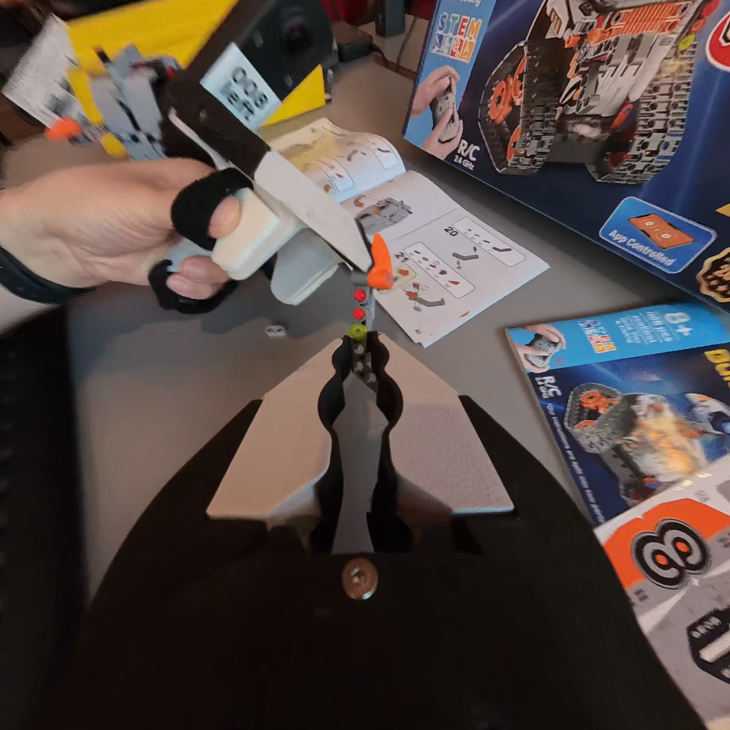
The sticker sheet located at (671, 573) lies at roughly 14cm from the camera.
The depth of the large dark toy box located at (573, 99) exceeds that of the dark grey holed beam located at (361, 361) by 6cm.
The estimated depth of the green pin located at (357, 331) from the camera is 14cm.
The blue booklet located at (632, 414) has a depth from the camera of 17cm.
Depth-wise, of the open instruction booklet located at (434, 245) and the grey table located at (178, 375), the nearer is the grey table.
Measured from the camera, the partly built grey model located at (126, 102) is 24cm away.
